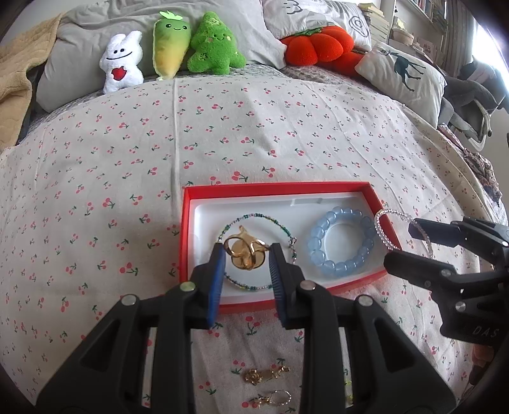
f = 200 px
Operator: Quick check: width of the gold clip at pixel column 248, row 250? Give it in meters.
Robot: It's about 0.022 m across.
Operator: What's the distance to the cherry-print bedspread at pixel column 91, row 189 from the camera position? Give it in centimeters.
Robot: Its depth is about 19.2 cm.
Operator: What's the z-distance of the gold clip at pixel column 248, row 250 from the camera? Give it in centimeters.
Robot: That's 12.1 cm.
